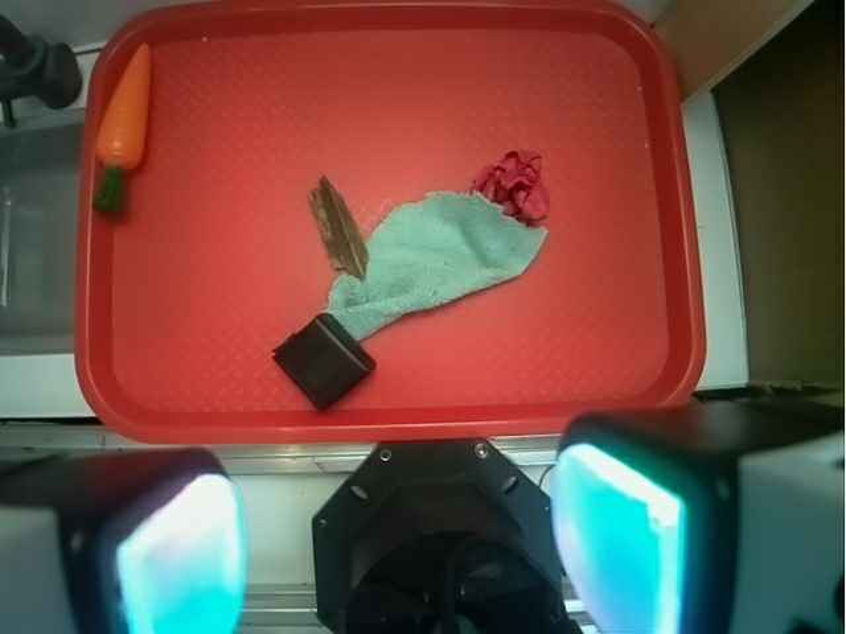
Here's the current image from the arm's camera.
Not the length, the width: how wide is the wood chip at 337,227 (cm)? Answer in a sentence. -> The physical width of the wood chip at 337,227 comes out to 2.5 centimetres.
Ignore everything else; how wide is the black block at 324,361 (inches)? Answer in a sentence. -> The physical width of the black block at 324,361 comes out to 1.7 inches.
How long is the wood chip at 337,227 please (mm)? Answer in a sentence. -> Measured along its longest side, the wood chip at 337,227 is about 70 millimetres.
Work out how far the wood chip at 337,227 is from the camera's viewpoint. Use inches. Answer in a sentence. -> The wood chip at 337,227 lies at roughly 11.0 inches from the camera.
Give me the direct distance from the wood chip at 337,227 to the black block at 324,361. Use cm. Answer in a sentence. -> As the crow flies, the wood chip at 337,227 to the black block at 324,361 is 8.6 centimetres.
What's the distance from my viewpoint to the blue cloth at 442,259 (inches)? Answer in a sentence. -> The blue cloth at 442,259 lies at roughly 11.2 inches from the camera.
